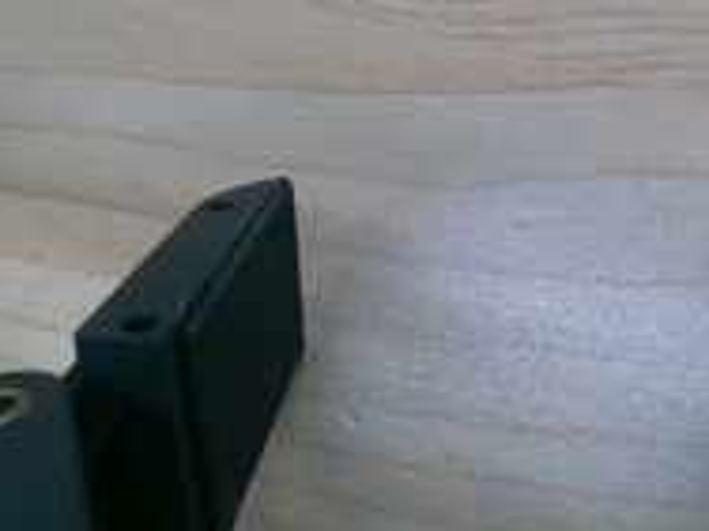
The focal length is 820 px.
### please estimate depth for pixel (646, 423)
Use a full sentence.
The distance from the camera to pixel (646, 423) is 9.7 centimeters.

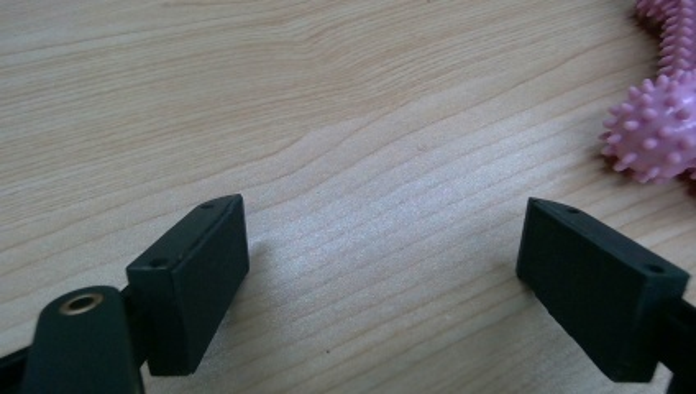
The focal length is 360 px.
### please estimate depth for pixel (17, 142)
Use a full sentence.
The distance from the camera to pixel (17, 142) is 12.6 centimeters.

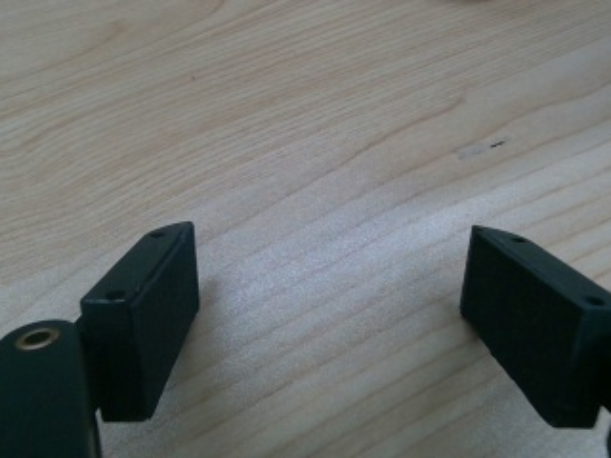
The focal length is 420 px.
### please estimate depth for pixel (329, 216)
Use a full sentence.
The distance from the camera to pixel (329, 216) is 12.0 centimeters.

